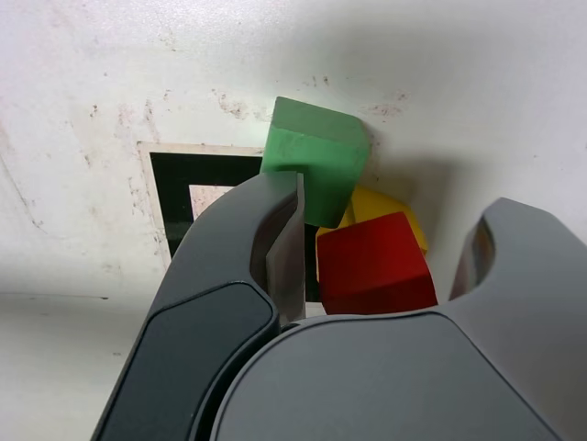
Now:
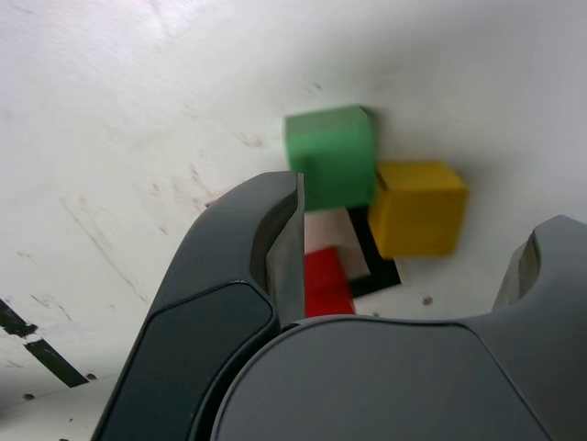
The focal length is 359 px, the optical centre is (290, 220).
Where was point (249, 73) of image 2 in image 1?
[257, 30]
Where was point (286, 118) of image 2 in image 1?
[279, 99]
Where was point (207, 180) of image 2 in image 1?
[162, 126]
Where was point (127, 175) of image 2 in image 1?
[62, 80]
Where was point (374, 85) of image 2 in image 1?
[382, 104]
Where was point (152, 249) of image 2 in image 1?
[67, 175]
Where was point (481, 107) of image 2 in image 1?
[468, 169]
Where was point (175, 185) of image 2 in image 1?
[121, 116]
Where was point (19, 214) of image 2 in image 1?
out of view
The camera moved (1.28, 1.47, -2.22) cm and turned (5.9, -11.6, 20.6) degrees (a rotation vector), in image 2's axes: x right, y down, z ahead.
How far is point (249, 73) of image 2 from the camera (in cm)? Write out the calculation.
In image 1: (257, 30)
Lens distortion: small
With the camera's turn undone = (257, 30) rotated by (-5.9, 11.6, -20.6) degrees = (274, 86)
Shift in x = 274 - 249 = 25 px
Pixels from centre = 274 - 290 = -16 px
Depth = (focal length × move right - pixels from centre × move ahead) / shift = (359 × 1.28 - (-16) × (-2.22)) / 25 = (459.52 - 35.52) / 25 = 424 / 25 = 17.0 cm
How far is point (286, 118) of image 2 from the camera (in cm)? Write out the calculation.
In image 1: (279, 99)
Lens distortion: small
With the camera's turn undone = (279, 99) rotated by (-5.9, 11.6, -20.6) degrees = (315, 136)
Shift in x = 315 - 286 = 29 px
Pixels from centre = 315 - 290 = 25 px
Depth = (focal length × move right - pixels from centre × move ahead) / shift = (359 × 1.28 - 25 × (-2.22)) / 29 = (459.52 - (-55.5)) / 29 = 515.02 / 29 = 17.8 cm
